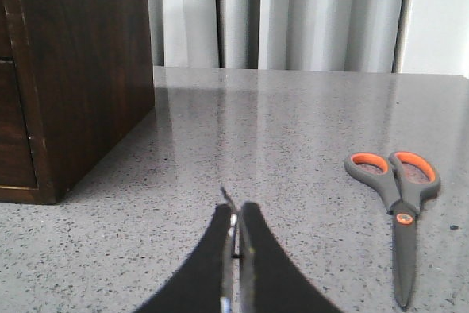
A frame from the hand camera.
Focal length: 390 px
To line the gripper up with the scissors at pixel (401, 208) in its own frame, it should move 12.3cm to the right and 9.2cm down.
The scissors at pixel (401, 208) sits 21.7cm from the gripper's fingertips.
